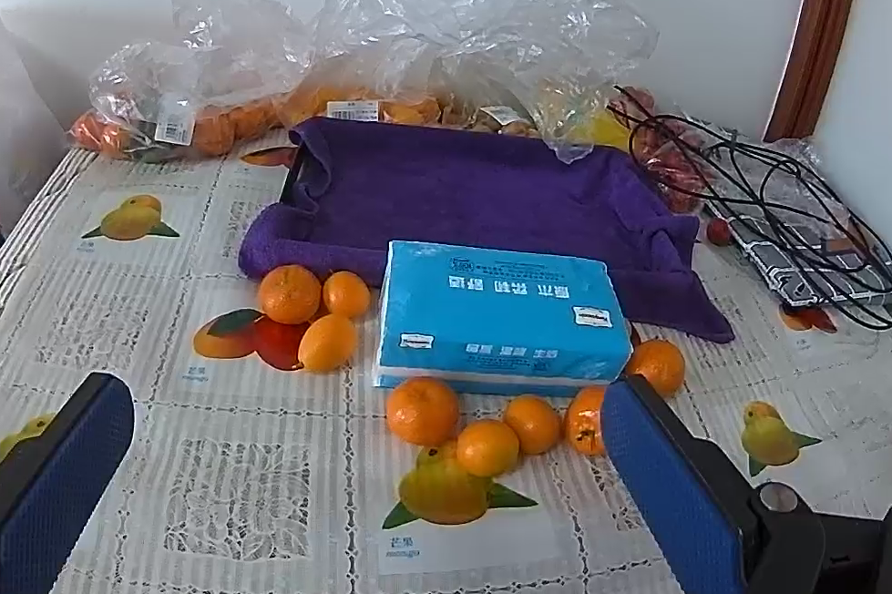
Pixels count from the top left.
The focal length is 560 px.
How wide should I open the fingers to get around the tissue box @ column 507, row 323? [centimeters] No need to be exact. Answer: About 9 cm
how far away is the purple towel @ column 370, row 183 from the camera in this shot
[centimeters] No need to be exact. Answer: About 53 cm
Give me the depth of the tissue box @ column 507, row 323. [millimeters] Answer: About 318 mm
